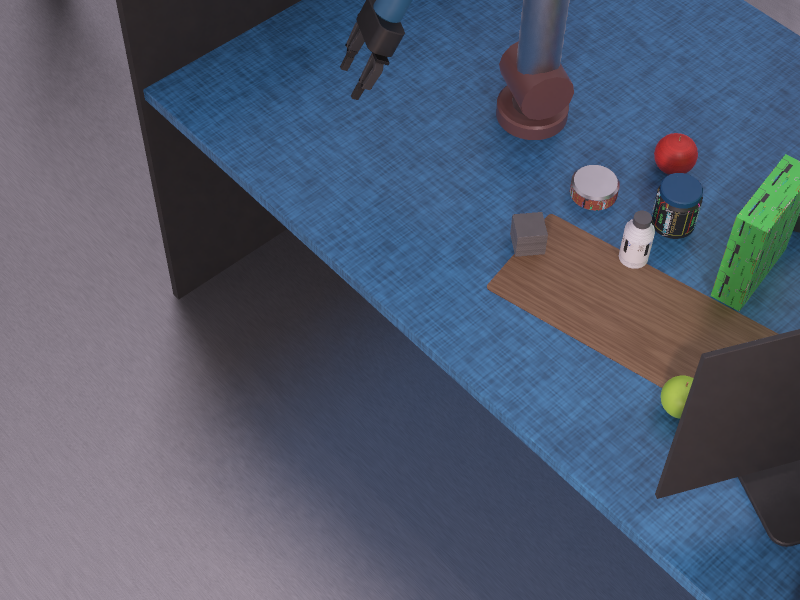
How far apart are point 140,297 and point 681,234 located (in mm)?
1304

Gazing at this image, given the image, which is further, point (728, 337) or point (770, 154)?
point (770, 154)

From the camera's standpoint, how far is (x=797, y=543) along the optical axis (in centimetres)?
199.0

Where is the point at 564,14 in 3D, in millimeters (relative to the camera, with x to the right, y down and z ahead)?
(280, -485, 2300)

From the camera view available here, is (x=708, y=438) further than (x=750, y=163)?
No

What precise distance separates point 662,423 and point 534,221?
16.33 inches

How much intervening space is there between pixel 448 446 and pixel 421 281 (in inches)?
25.76

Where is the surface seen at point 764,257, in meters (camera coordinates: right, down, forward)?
(0.589, -0.069, 2.187)

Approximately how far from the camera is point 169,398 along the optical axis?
2.903m

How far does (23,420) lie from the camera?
286.4cm

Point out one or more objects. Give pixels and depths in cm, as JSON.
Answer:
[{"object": "can", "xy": [594, 187], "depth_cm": 237.2}, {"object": "jar", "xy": [677, 205], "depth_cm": 227.9}]

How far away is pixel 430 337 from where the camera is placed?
221.4cm

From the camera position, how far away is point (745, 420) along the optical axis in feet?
5.928

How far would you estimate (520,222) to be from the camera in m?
2.296

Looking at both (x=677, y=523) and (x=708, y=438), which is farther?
(x=677, y=523)

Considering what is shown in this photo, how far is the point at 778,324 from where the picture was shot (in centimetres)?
224.0

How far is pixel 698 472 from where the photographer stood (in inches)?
74.44

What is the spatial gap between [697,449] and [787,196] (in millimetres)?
521
